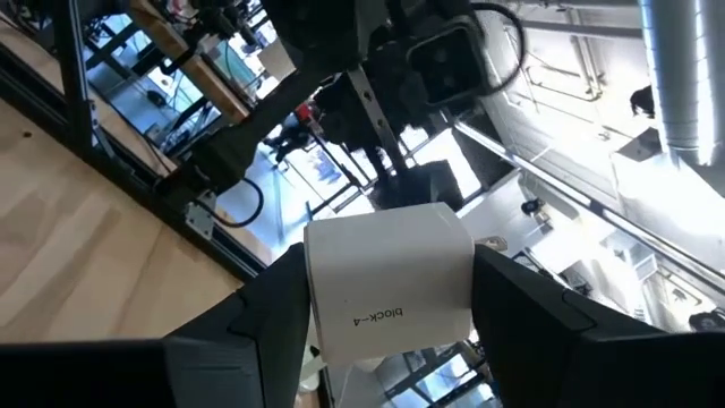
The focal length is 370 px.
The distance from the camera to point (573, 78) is 3.46 m.
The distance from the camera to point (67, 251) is 0.38 m.
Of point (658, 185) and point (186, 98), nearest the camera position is point (186, 98).
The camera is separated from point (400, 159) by 0.24 m.
